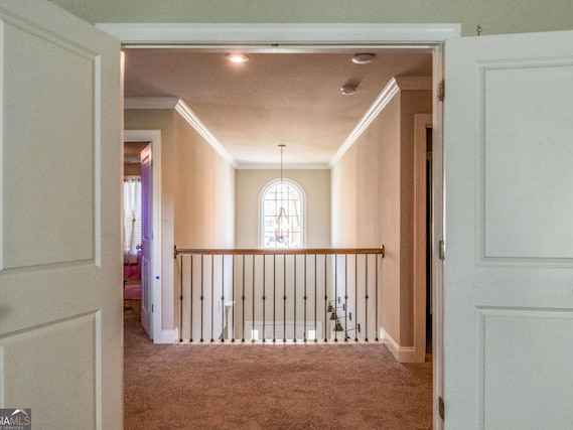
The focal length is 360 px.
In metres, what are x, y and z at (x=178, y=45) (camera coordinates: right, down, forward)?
(-0.51, -0.81, 1.74)

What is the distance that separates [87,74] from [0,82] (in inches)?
12.9

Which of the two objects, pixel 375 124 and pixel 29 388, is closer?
pixel 29 388

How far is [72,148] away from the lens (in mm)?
1460

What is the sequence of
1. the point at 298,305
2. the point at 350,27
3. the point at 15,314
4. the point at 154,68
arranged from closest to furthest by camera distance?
the point at 15,314 → the point at 350,27 → the point at 154,68 → the point at 298,305

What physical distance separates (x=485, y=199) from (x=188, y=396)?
237cm

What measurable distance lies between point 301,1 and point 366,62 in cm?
128

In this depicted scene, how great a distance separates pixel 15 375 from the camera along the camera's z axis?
1.29m

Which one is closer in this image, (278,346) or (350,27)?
(350,27)

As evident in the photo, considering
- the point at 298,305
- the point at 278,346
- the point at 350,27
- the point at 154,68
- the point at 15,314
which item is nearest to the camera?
the point at 15,314

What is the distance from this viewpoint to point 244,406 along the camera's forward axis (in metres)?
2.51

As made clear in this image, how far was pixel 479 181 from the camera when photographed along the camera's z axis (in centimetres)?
158

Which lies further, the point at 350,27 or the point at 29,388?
the point at 350,27

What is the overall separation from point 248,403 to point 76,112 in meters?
2.13

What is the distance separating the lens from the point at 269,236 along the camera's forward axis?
366 inches

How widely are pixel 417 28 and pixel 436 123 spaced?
444 millimetres

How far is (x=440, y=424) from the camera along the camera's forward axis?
166 centimetres

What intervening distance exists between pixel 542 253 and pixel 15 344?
208 centimetres

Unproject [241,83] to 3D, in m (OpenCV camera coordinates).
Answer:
(-0.42, -1.21, 3.34)

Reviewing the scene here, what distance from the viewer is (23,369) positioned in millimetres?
1316

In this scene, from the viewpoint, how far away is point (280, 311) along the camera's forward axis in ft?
30.1

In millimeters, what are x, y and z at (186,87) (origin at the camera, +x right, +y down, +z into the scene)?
(-949, -1218, 3470)

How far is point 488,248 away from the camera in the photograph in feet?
5.15
